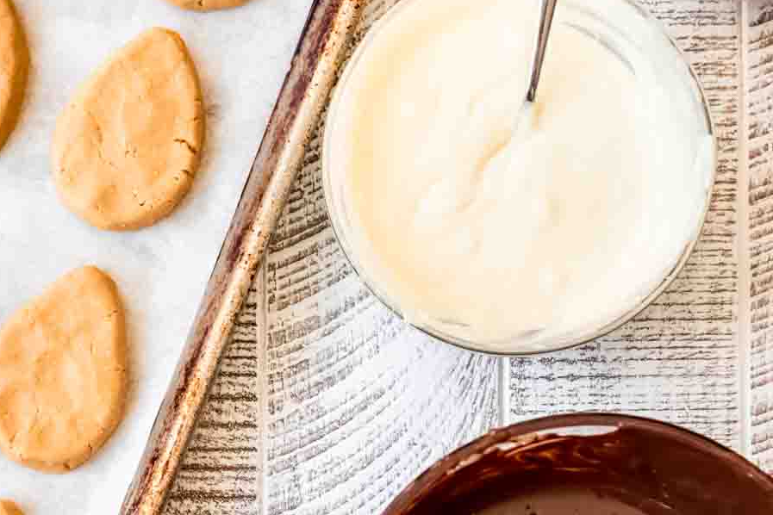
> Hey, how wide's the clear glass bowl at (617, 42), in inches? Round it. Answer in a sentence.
Width-wise, the clear glass bowl at (617, 42) comes in at 5 inches.
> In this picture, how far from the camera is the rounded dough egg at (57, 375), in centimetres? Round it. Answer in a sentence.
Measured from the camera, the rounded dough egg at (57, 375) is 75 centimetres away.
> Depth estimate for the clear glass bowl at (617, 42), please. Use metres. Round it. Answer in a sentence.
Along the camera's viewing axis, the clear glass bowl at (617, 42) is 0.73 metres out.
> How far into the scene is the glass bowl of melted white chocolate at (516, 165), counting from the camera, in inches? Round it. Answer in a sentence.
The camera is separated from the glass bowl of melted white chocolate at (516, 165) by 28 inches.
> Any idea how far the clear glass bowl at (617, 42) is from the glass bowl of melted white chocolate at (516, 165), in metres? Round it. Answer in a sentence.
The clear glass bowl at (617, 42) and the glass bowl of melted white chocolate at (516, 165) are 0.05 metres apart.
